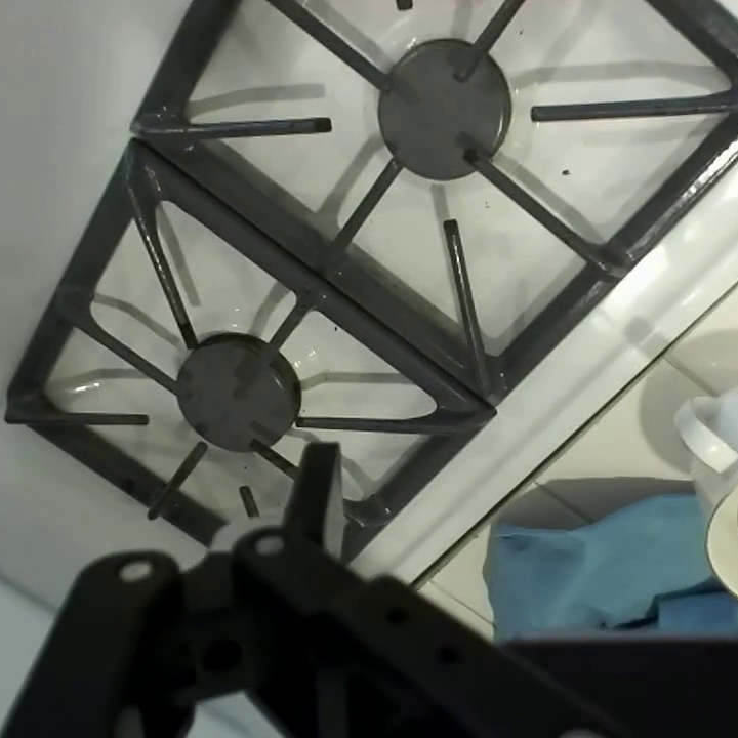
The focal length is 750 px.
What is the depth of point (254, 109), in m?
0.399
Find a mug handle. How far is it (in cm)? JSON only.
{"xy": [708, 447], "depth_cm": 33.7}
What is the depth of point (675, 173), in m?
0.378
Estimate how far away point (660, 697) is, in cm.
8.6
